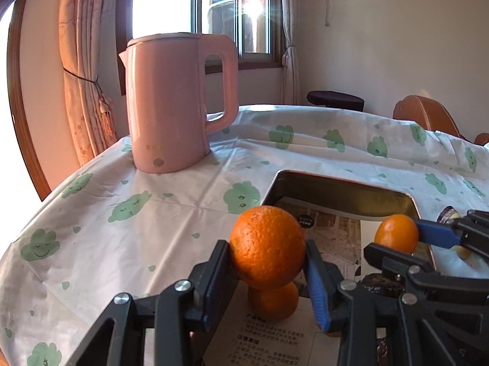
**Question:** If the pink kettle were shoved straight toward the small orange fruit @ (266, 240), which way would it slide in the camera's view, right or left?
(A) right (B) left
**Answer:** (A)

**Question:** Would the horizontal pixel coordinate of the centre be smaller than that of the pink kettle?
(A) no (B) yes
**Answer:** (A)

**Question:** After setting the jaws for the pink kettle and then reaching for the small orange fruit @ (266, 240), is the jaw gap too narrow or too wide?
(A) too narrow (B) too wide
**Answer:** (B)

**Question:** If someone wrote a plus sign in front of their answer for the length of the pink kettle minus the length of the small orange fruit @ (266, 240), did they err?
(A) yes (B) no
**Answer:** (B)

